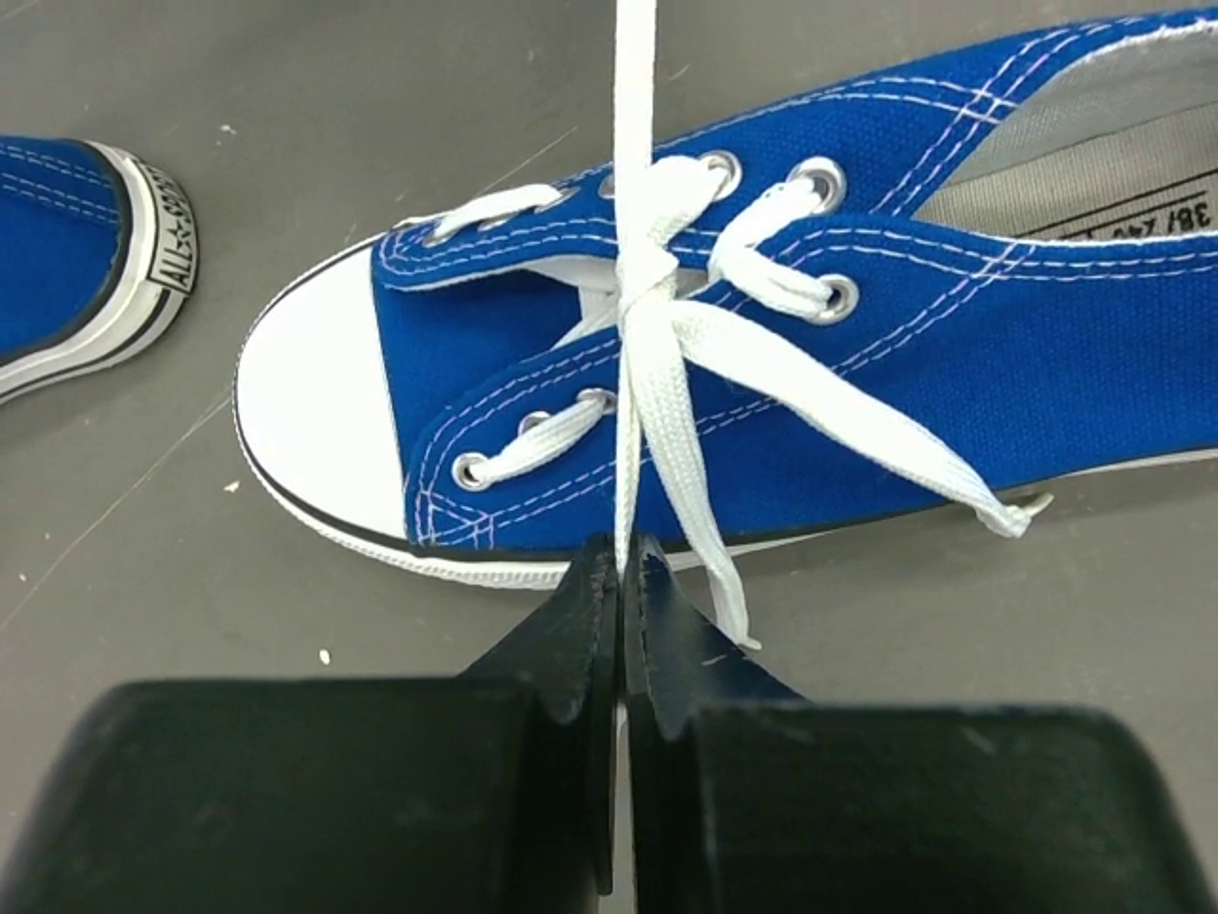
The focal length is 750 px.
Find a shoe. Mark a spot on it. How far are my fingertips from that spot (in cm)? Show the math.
Where the fingertips would meet: pixel (623, 554), depth ≈ 14.9 cm
Shoe: pixel (99, 242), depth ≈ 20.9 cm
Forward = object depth − fingertip depth = 20.9 − 14.9 = 6.0 cm
Right of the fingertips ≈ -14.9 cm
Down from the fingertips ≈ -8.0 cm
Distance = √(forward² + right² + down²) = √(6.0² + (-14.9)² + (-8.0)²) = 17.9 cm
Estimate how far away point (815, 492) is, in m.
0.145
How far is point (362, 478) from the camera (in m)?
0.171
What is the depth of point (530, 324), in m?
0.154
